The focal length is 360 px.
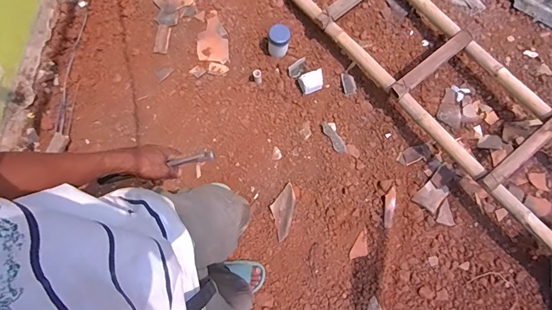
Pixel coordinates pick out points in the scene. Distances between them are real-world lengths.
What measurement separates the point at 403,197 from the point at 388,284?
1.123ft

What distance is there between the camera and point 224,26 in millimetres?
1663

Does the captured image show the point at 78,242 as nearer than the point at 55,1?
Yes

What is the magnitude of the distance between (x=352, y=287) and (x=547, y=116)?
978 millimetres

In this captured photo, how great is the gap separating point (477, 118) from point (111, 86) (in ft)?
5.214

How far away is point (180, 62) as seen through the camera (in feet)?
5.268

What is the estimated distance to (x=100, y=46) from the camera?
5.321 ft

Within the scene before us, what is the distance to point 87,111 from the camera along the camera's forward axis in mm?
1573

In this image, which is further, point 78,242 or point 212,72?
point 212,72

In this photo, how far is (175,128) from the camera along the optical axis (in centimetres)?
154.7

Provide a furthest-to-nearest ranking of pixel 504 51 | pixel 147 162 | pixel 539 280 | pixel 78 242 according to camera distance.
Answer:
pixel 504 51 → pixel 539 280 → pixel 147 162 → pixel 78 242

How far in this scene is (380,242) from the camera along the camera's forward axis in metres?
1.400

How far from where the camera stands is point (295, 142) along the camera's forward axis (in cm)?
151.0

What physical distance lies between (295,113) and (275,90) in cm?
13.6

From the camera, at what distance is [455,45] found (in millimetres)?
1413

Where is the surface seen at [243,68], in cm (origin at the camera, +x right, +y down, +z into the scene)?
(-14.4, -38.7, 159.8)

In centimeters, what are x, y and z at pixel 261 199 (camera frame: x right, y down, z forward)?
(-5.8, 18.2, 144.9)

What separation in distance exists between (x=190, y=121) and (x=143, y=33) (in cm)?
48.6

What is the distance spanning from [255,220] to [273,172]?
0.209m

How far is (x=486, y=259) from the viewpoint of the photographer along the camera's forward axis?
1383mm

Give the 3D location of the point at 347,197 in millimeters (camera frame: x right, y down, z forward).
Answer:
(287, 172, 1446)

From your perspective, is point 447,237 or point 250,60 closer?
point 447,237

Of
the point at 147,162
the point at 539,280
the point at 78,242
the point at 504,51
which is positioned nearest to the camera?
the point at 78,242
